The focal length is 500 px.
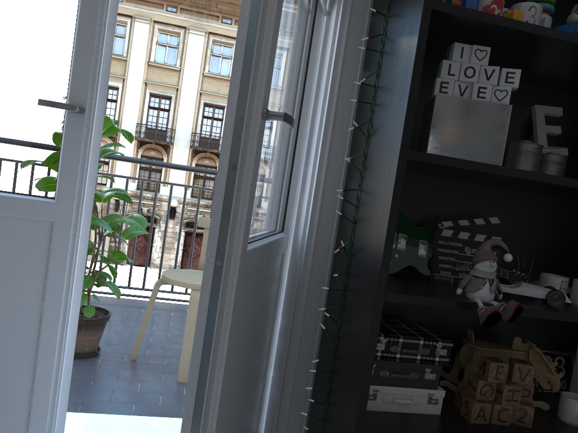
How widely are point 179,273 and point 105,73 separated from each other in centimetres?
128

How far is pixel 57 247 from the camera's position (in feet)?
4.61

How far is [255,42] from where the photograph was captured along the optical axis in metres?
0.92

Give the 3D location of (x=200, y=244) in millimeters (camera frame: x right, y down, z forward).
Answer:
(-4201, 1126, 23650)

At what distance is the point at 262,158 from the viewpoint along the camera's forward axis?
1.05 m

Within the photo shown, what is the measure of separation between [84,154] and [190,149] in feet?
73.2

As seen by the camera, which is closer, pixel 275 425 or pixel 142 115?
pixel 275 425

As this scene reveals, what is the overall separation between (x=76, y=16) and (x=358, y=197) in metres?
0.92

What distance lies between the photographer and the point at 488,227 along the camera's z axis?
4.76ft

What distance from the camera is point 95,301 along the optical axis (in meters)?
3.34

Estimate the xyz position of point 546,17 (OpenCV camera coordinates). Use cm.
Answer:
(60, -47, 116)

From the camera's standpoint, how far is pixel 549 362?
4.54 ft

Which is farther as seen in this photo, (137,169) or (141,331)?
(137,169)

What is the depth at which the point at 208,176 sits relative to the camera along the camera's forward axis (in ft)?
77.3

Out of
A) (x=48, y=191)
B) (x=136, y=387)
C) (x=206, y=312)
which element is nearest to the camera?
(x=206, y=312)

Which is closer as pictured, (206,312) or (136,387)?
(206,312)

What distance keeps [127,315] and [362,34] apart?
2.42 meters

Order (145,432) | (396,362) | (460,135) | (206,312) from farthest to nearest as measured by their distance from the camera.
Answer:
(145,432), (396,362), (460,135), (206,312)

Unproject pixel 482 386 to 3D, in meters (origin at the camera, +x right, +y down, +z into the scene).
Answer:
(0.47, 0.40, 1.21)

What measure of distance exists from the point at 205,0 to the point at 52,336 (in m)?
23.5

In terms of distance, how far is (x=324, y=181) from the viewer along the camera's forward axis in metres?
1.37

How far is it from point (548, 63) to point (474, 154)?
1.18 ft

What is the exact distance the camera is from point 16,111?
4.49ft
